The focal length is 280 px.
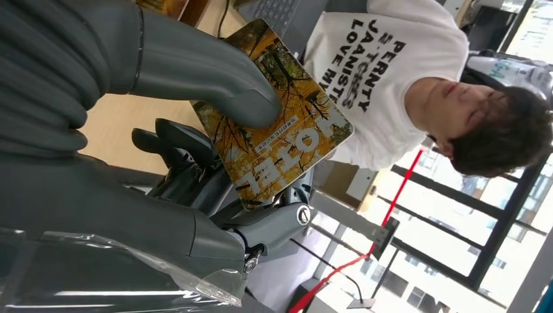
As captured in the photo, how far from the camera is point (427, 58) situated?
27.75 inches

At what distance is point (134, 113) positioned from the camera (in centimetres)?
41.7

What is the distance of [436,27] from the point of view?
689 millimetres

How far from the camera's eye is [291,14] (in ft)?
1.930

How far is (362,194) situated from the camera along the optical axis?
7.885 feet

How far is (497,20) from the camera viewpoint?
98.99 inches

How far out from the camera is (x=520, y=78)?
1518 millimetres

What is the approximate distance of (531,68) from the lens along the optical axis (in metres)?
1.508

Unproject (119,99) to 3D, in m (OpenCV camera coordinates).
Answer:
(-0.219, -0.084, 0.389)

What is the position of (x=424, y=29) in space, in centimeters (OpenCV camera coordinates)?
(37.4, -32.8, 69.8)

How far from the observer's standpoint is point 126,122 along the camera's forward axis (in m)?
0.413

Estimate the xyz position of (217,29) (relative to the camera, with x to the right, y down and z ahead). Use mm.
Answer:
(-99, -222, 474)
